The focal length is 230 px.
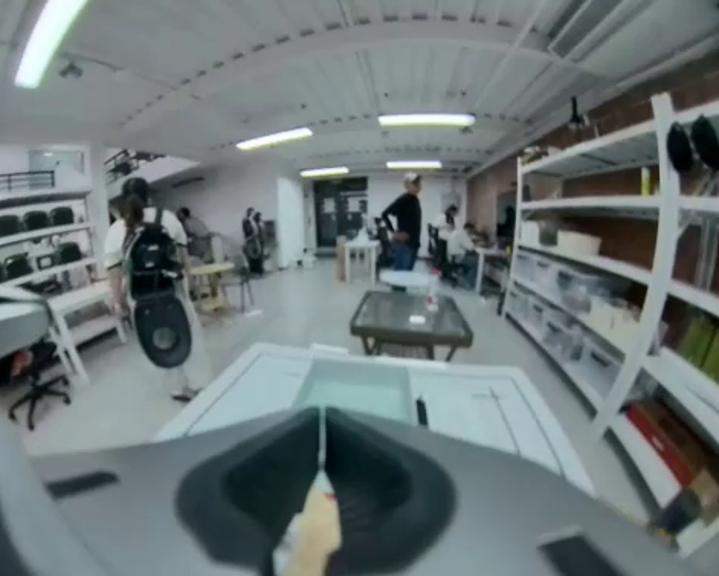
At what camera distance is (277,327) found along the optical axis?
100.71 inches

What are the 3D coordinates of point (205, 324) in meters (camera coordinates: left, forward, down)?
(1.955, 2.486, 0.468)

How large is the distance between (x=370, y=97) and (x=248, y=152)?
302.4 centimetres

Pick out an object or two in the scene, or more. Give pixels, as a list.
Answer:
- pan [362,388]
- handle [304,561]

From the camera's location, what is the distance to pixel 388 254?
4.48 m

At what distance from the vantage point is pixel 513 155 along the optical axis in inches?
133.71

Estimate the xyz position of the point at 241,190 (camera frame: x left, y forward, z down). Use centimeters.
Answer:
(279.4, 486.6, -242.9)

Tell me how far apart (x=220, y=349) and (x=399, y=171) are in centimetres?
563.4

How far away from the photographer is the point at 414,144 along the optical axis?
15.140 feet

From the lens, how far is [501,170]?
3914 mm

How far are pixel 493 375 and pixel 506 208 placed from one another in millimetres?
4089

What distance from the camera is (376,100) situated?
279.0cm

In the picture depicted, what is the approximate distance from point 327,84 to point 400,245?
2233 mm

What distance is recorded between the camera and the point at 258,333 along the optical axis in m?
2.38

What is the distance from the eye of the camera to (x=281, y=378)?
537 millimetres

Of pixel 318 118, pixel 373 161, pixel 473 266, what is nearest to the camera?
pixel 318 118

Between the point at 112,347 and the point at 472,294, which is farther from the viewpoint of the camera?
the point at 472,294

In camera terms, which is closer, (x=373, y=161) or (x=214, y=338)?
(x=214, y=338)
